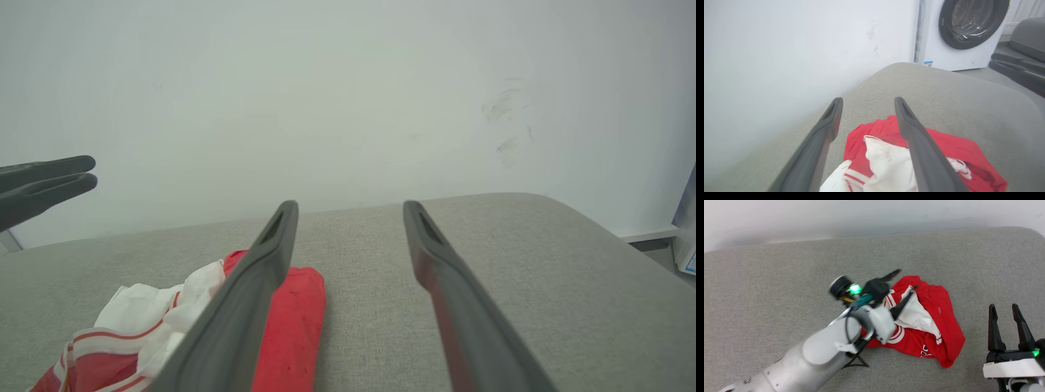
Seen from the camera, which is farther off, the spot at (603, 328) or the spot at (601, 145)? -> the spot at (601, 145)
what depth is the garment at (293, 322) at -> ~20.1 centimeters
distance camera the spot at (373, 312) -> ~24.9 centimeters
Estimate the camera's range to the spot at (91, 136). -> ~59.7 centimeters
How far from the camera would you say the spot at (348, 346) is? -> ~22.1 centimeters
